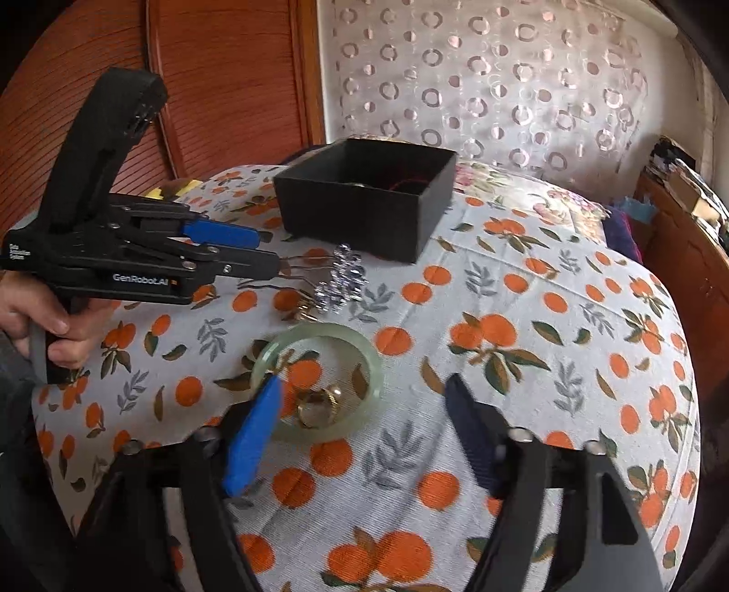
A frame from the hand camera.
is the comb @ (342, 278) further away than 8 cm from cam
yes
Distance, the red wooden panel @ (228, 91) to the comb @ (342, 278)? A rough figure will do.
approximately 106 cm
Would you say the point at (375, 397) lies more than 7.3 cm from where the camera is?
yes
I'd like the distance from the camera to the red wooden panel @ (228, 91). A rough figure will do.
approximately 71 cm
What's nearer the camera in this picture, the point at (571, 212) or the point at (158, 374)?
the point at (158, 374)
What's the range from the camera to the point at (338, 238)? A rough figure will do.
approximately 22 cm
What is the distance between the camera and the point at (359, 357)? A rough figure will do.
approximately 16 cm
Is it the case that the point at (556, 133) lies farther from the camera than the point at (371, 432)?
yes
